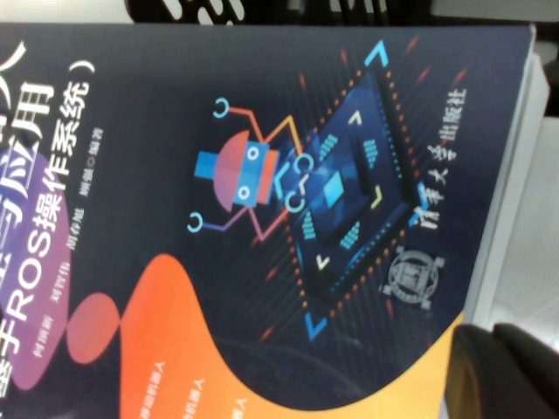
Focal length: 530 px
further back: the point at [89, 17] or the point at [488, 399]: the point at [89, 17]
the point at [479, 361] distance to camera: 4 inches
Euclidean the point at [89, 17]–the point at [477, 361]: 14 inches
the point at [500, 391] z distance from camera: 3 inches
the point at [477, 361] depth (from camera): 4 inches
